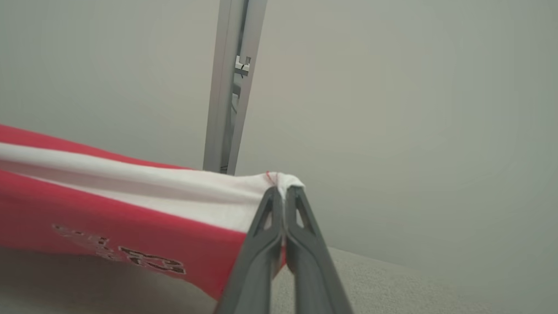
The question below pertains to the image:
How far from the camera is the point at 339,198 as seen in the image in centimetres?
59.7

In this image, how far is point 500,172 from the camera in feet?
1.668

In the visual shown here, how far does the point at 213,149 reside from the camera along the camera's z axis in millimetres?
597

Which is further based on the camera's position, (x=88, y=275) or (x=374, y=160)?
(x=374, y=160)

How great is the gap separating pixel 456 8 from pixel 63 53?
2.410 ft

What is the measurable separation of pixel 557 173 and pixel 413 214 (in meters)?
0.267

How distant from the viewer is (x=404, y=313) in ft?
0.804

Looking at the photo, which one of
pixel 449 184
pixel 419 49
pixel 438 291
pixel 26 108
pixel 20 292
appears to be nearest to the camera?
pixel 20 292

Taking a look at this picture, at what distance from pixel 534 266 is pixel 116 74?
3.262 feet

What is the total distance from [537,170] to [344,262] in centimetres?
46.7

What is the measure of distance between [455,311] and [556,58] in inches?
17.35

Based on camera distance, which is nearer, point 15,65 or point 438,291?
point 438,291

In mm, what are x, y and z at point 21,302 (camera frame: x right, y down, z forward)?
(-176, 99, 173)

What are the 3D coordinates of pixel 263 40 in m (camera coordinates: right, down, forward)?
(-0.028, -0.209, 0.497)

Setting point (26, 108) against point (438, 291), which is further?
point (26, 108)

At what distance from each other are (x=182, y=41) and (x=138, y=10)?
94mm

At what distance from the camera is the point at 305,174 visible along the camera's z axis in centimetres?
58.7

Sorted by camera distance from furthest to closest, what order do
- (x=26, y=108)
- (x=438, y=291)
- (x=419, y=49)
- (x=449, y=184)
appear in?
(x=26, y=108), (x=449, y=184), (x=419, y=49), (x=438, y=291)

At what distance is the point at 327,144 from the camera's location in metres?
0.551

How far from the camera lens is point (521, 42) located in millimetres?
423

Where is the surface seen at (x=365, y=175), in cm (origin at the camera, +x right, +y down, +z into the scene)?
(17.9, 3.8, 56.3)

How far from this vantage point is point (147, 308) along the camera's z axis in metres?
0.192

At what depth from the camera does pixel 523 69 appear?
437mm
